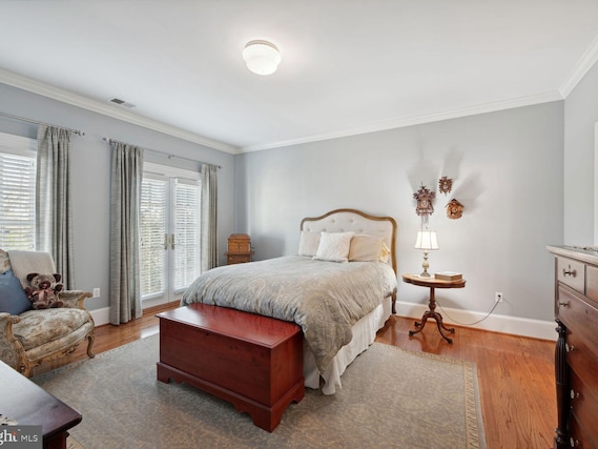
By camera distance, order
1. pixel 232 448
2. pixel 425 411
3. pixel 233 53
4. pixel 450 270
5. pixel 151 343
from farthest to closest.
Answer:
pixel 450 270
pixel 151 343
pixel 233 53
pixel 425 411
pixel 232 448

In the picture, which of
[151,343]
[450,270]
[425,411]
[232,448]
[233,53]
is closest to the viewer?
[232,448]

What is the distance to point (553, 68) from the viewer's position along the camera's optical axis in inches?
101

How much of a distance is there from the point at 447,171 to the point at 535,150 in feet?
2.94

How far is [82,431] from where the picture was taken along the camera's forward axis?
68.8 inches

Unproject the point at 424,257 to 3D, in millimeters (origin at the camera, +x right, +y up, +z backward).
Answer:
(1595, -412, -3578)

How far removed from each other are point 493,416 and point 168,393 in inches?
88.8

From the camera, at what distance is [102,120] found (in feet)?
11.7

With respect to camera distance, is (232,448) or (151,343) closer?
(232,448)

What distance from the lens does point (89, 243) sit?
3.47 m

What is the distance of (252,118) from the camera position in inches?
153

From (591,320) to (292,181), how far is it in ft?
13.4

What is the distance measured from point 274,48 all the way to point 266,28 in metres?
0.19

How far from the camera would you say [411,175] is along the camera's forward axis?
149 inches

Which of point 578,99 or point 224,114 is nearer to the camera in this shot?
point 578,99

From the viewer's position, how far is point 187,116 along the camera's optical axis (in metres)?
3.84

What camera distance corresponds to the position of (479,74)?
268 centimetres

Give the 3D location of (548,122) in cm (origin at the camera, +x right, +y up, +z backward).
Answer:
(273, 112, -304)

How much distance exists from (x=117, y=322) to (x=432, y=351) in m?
3.63

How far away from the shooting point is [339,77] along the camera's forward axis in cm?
277

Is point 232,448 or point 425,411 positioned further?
point 425,411

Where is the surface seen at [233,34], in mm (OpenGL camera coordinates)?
(-490, 1440, -2165)

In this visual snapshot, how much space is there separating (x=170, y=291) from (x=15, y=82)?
298cm
